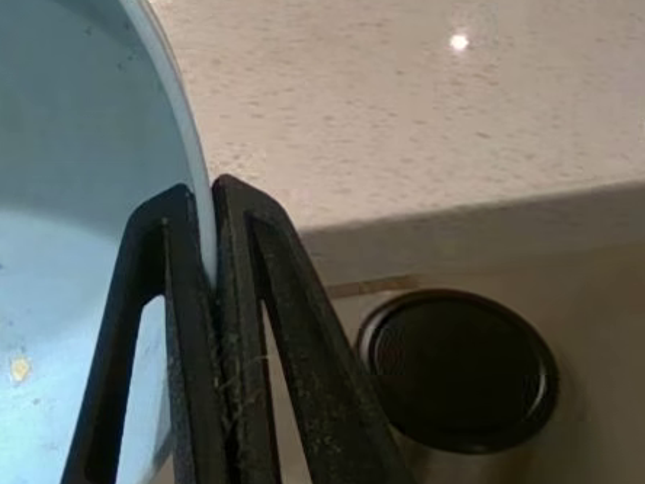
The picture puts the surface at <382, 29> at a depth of 467 millimetres.
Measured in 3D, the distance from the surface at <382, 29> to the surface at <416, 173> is 101 millimetres.
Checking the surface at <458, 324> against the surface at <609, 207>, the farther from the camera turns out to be the surface at <458, 324>.
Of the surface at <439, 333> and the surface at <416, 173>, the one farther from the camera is the surface at <439, 333>.
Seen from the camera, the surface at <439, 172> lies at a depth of 400 millimetres.
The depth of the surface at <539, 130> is 426 millimetres.
